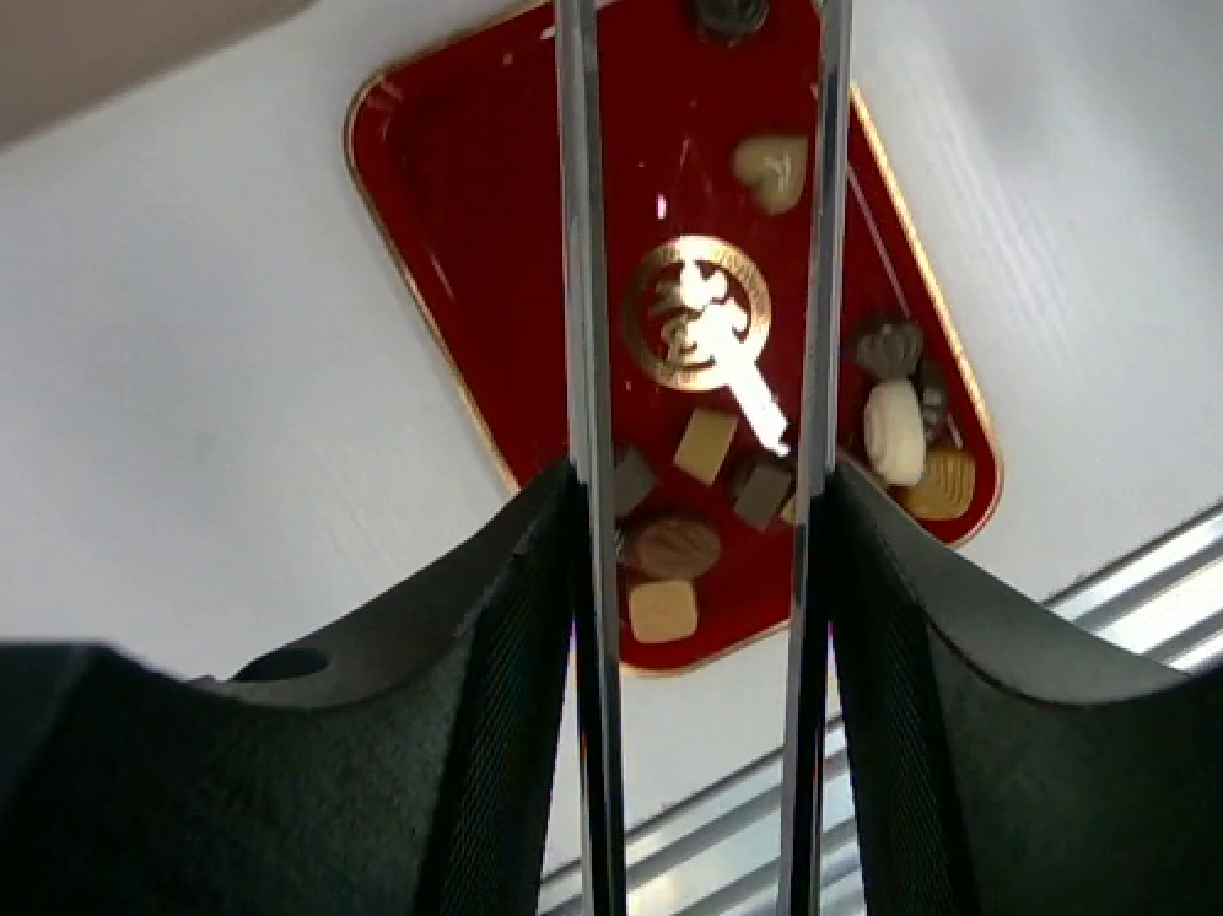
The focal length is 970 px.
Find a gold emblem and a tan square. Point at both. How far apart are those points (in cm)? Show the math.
Gold emblem: pixel (696, 303), depth ~ 35.3 cm
Tan square: pixel (710, 430), depth ~ 34.9 cm
Difference in the image plane ~ 4.7 cm
Depth difference = 35.3 - 34.9 = 0.4 cm
Distance = sqrt(difference in the image plane**2 + depth difference**2) = sqrt(4.7**2 + 0.4**2) = 4.7 cm
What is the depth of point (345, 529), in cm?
35.7
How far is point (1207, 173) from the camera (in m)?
0.365
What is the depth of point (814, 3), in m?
0.337
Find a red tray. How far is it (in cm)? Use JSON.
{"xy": [455, 160], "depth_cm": 33.7}
